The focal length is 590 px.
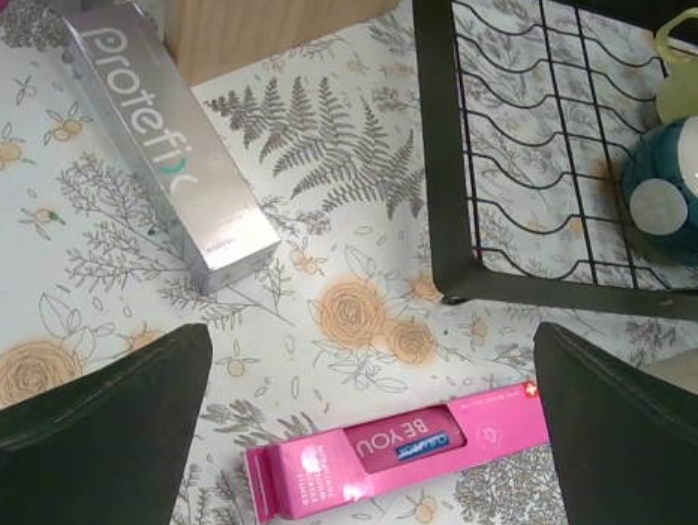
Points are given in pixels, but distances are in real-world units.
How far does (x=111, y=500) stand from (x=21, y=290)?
24.8 cm

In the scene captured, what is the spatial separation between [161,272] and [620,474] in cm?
28.2

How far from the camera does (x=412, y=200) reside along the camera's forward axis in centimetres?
40.5

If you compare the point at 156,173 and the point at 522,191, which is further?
the point at 522,191

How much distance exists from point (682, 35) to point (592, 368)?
1.743 feet

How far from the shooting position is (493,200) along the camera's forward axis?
0.416 meters

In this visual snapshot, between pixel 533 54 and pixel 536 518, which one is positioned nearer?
pixel 536 518

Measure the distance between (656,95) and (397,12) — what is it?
0.240m

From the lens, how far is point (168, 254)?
337mm

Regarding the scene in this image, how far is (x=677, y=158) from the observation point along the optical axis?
39.8 cm

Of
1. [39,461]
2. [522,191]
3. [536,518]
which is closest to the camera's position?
[39,461]

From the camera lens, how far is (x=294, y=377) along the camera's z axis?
335 millimetres

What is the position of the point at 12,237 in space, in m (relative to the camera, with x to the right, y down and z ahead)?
(-0.176, -0.013, 0.314)

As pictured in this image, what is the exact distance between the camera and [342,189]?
390 mm

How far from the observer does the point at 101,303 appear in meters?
0.317

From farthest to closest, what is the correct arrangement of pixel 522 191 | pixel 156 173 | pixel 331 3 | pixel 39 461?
pixel 522 191 → pixel 331 3 → pixel 156 173 → pixel 39 461

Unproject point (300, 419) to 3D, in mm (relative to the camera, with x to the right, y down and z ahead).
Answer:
(-27, 87, 328)

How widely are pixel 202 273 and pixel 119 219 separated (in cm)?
6.2

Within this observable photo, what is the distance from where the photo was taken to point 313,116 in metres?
0.403

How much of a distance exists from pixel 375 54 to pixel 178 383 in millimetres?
367

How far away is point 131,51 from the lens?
333 millimetres

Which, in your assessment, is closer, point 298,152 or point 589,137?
point 298,152

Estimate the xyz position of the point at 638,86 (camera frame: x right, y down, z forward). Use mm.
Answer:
(254, -154, 501)
